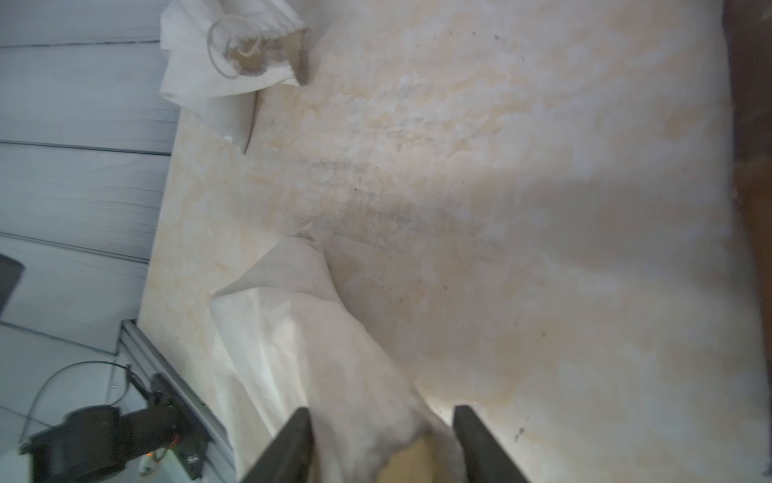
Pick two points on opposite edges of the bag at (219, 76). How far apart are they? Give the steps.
Physical span ≈ 17.3 cm
Opposite edges: (163, 76), (306, 76)
Apparent span = 306 - 163 = 143 px
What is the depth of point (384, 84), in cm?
28.2
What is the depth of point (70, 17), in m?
0.431
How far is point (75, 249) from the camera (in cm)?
50.5
